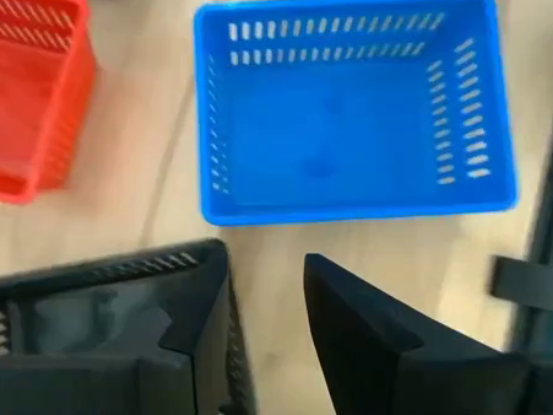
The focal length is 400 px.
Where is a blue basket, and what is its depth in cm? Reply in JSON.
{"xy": [354, 116], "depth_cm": 25.4}
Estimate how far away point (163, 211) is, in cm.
25.2
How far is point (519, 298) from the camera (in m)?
0.238
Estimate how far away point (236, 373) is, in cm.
23.3
